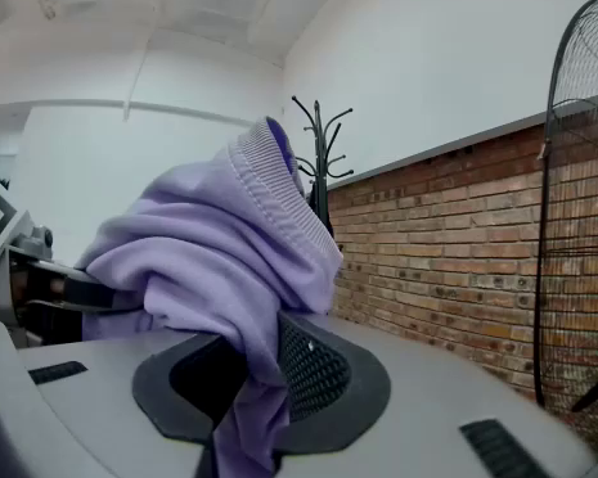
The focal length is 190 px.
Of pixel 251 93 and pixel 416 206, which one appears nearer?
pixel 416 206

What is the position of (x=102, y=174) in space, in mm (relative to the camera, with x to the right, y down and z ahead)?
(-1450, -456, 941)

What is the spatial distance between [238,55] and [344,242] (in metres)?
2.078

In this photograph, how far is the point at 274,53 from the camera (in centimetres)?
159.9

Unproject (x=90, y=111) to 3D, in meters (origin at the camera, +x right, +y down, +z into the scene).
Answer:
(-1.645, -1.012, 0.800)

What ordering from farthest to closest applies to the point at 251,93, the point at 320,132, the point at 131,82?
the point at 251,93, the point at 131,82, the point at 320,132

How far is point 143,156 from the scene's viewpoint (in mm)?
1108

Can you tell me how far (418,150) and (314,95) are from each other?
3.300 feet

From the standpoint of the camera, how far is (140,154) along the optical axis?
3.594ft

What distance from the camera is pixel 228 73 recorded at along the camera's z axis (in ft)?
4.515

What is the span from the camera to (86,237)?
0.914 meters

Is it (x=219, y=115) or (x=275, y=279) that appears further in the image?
(x=219, y=115)

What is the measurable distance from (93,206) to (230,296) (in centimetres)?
169.3

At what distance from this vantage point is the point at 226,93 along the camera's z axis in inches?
54.84

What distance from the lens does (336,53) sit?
1031 mm

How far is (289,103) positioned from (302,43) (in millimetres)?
645

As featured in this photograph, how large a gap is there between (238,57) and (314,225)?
2.327 metres

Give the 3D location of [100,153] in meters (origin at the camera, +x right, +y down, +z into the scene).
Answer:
(-1.486, -0.626, 0.915)

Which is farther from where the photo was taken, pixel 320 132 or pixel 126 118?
pixel 126 118

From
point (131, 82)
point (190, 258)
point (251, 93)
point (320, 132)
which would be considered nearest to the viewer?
point (190, 258)

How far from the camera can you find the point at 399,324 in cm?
93.1

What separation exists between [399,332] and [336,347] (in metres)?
1.078

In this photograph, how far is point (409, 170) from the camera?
2.914 feet
